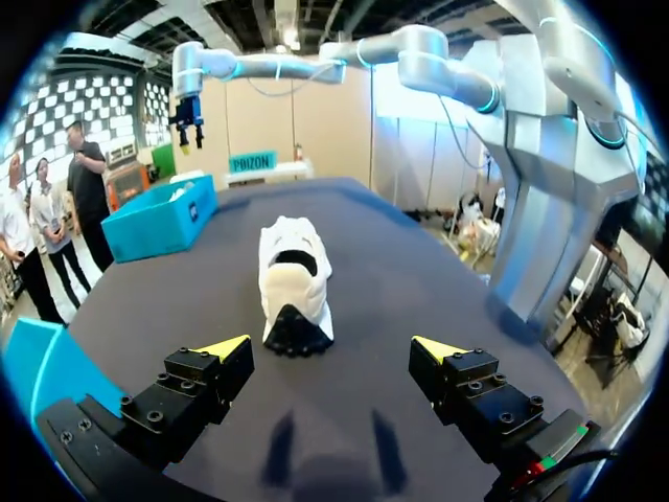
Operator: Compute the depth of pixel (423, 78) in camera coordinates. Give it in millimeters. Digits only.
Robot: 342
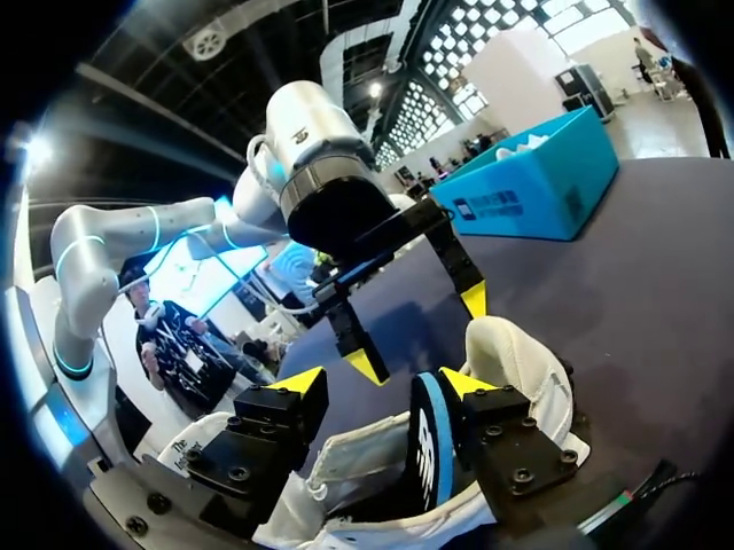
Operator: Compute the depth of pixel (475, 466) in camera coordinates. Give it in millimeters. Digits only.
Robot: 53
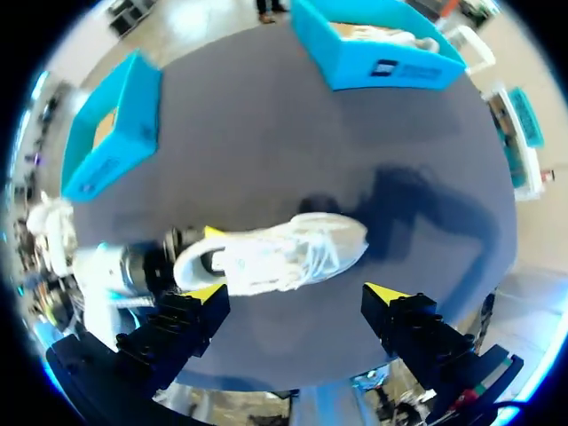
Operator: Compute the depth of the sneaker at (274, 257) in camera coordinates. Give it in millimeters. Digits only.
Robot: 230
